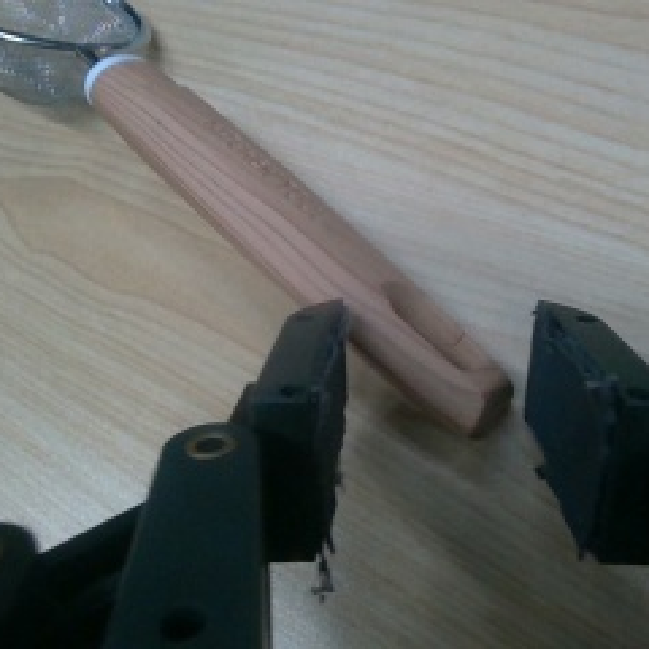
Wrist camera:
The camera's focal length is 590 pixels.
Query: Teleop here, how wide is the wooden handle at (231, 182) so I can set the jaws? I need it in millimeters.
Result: 19 millimeters
